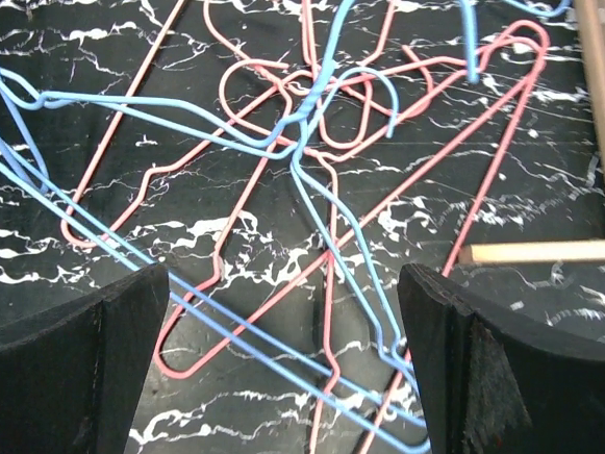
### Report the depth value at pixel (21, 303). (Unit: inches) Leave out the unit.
11.4

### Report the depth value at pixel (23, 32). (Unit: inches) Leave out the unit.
12.7

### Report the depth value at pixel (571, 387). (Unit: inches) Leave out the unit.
2.3

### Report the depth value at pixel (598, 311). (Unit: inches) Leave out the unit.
12.3

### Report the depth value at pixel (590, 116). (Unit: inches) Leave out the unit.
13.5

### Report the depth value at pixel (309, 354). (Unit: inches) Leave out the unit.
11.6

